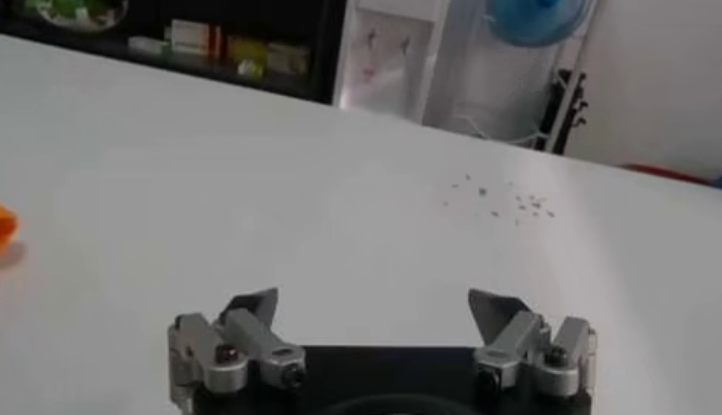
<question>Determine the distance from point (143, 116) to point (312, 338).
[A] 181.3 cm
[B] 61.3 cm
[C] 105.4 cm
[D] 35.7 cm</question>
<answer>[D]</answer>
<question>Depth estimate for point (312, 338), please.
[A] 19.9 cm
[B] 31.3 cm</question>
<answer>[B]</answer>
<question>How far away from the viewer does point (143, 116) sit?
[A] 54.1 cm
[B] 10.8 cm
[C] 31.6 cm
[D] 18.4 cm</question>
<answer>[A]</answer>
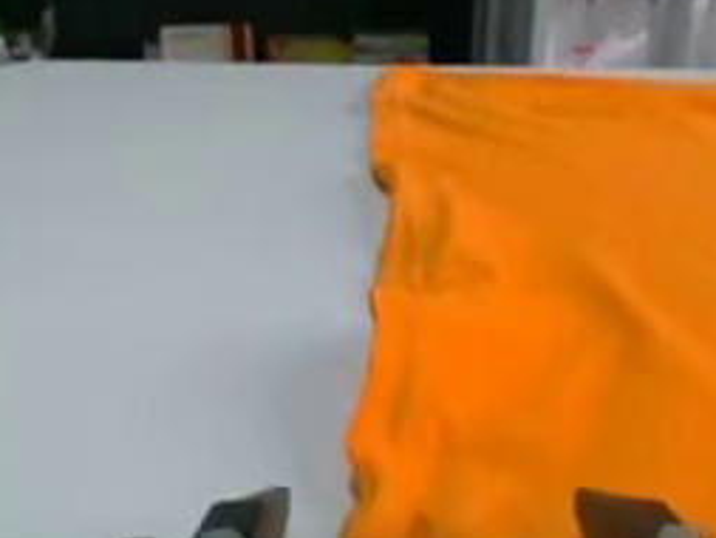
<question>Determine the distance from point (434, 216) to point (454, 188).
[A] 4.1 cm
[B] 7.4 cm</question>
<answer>[A]</answer>
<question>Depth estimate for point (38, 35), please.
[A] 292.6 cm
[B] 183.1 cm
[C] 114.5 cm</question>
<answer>[B]</answer>
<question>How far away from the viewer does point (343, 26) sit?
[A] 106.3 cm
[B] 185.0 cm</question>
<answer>[B]</answer>
